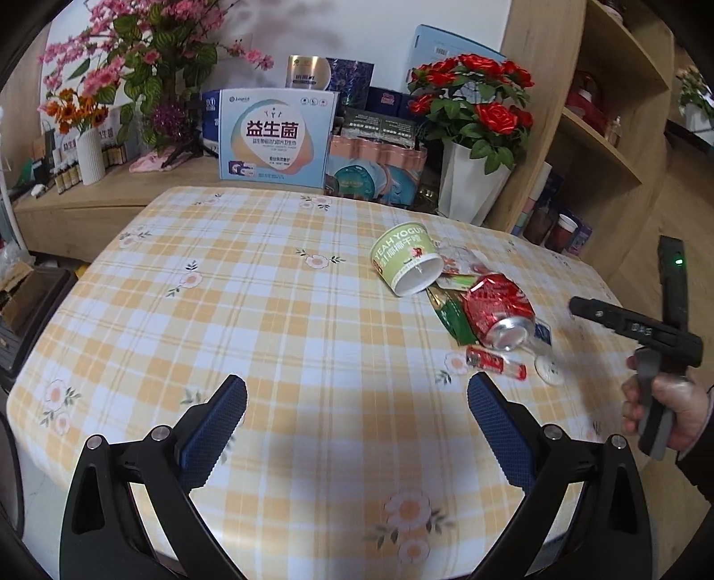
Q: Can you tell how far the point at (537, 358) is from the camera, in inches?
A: 11.9
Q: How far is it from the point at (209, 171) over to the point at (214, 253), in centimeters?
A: 45.3
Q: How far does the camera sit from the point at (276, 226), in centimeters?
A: 41.4
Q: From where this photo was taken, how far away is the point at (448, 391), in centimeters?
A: 25.7
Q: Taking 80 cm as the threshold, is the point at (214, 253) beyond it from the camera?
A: No
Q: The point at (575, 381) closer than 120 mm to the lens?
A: No
